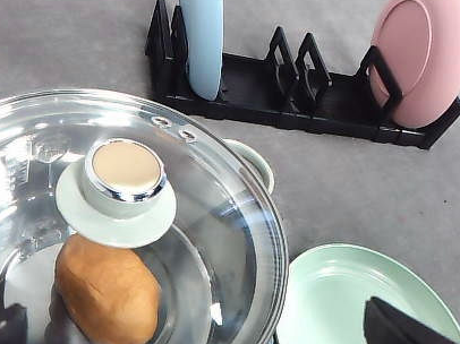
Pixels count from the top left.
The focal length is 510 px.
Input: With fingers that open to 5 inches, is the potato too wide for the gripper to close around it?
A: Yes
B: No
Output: B
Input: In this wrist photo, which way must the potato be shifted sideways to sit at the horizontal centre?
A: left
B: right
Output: B
